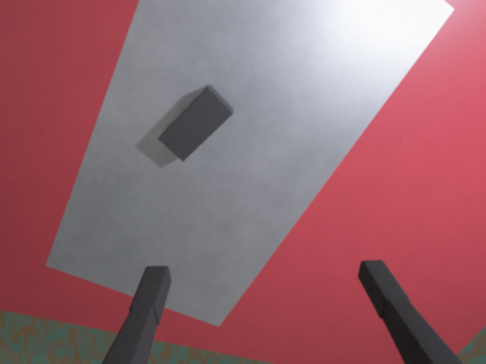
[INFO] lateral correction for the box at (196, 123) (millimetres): left 56
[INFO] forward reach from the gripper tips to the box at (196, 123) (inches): 9.1
